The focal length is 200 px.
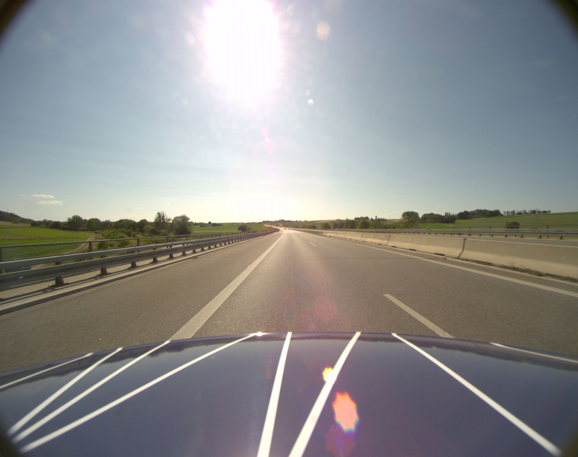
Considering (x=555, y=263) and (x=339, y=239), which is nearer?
(x=555, y=263)

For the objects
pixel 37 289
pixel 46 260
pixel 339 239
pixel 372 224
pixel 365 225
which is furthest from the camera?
pixel 365 225

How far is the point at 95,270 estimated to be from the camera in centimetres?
647

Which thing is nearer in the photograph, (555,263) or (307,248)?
(555,263)

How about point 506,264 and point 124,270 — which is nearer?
point 506,264

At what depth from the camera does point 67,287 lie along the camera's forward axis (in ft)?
19.9

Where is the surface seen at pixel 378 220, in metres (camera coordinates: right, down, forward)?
(25.68, -3.05, 58.82)

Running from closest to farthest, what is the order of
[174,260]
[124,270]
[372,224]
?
[124,270], [174,260], [372,224]

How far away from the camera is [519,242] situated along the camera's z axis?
52.5ft

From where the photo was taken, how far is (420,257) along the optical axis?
988cm

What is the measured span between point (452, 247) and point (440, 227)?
2634cm

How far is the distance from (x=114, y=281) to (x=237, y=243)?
1668 centimetres

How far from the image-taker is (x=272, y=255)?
41.5 feet

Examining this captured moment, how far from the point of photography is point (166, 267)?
9250 mm

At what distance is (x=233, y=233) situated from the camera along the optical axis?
26939 millimetres

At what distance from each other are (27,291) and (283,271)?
24.1ft

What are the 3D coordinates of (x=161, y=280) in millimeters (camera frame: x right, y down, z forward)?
(-4499, 1727, 7081)

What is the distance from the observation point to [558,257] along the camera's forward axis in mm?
5198

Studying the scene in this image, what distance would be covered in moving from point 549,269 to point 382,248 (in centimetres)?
863

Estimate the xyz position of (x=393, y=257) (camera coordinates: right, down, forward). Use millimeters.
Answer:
(5331, 1358, 10504)

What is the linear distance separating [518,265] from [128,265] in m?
13.1

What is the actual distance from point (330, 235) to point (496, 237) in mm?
19505

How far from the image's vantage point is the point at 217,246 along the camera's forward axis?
58.9 ft
